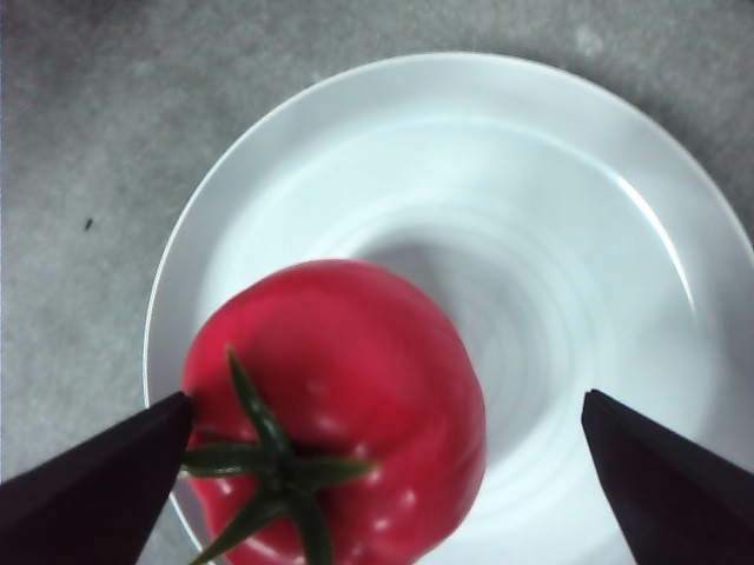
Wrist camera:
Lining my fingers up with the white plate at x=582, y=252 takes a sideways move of 58 mm to the right.
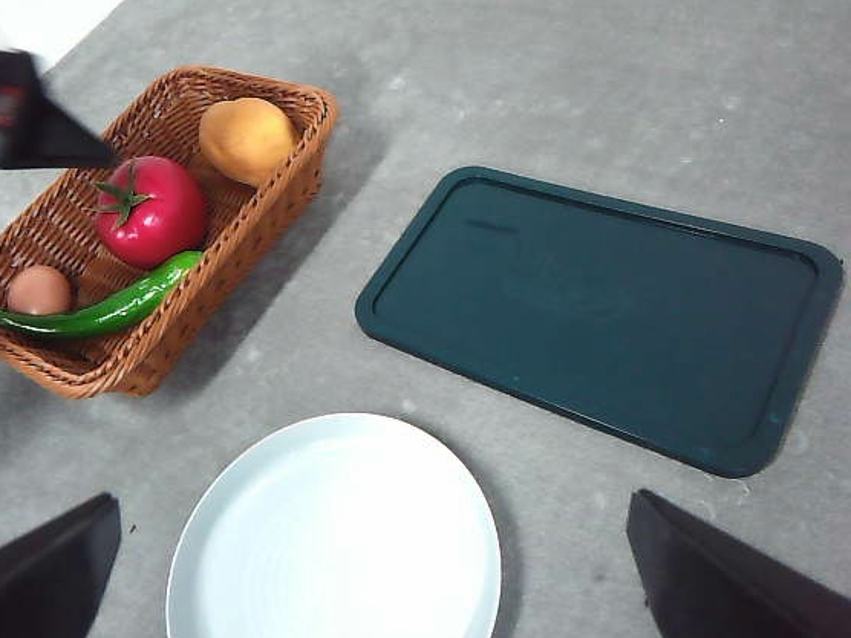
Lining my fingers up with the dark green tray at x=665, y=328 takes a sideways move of 174 mm to the right.
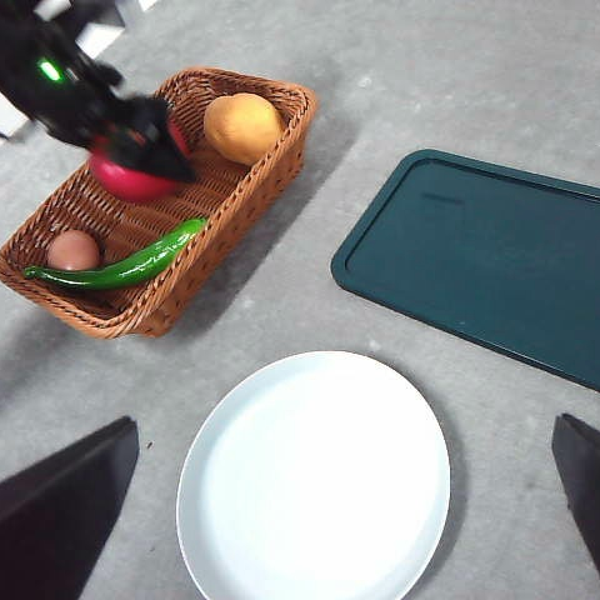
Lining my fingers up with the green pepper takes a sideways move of 169 mm to the left.
